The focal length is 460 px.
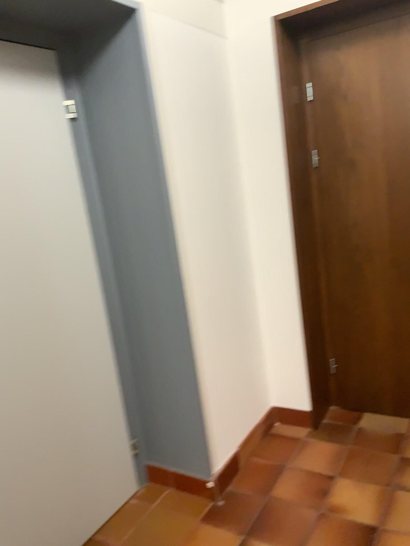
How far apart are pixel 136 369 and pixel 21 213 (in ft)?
3.15

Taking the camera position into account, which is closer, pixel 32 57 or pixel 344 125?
pixel 32 57

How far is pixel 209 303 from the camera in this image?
2141mm

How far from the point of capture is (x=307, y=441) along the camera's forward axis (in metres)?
2.49

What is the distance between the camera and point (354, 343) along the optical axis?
268cm

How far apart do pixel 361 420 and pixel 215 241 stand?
54.1 inches

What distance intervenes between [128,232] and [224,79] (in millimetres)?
936

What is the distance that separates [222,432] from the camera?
7.40ft

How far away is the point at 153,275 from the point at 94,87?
34.0 inches

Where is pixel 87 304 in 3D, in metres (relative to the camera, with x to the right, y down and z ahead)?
(-0.52, 0.17, 2.02)

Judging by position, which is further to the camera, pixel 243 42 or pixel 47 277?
pixel 243 42

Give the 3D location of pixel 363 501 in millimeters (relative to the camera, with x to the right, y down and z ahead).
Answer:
(701, 1034, 2010)

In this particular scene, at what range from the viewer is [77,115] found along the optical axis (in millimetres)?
1965

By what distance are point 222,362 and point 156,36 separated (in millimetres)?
1479

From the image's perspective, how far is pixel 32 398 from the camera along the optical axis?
1758 millimetres

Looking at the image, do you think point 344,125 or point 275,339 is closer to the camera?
point 344,125

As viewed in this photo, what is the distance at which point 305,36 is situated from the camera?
2.43 metres

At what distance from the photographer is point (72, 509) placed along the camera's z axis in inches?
75.8

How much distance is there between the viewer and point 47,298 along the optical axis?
1.83m

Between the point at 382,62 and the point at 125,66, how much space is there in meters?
1.27

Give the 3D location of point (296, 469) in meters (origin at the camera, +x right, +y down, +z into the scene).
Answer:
(0.46, 1.01, 2.28)

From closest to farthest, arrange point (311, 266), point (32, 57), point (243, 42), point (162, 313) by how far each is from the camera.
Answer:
point (32, 57) < point (162, 313) < point (243, 42) < point (311, 266)

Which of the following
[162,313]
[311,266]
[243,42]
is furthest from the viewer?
[311,266]
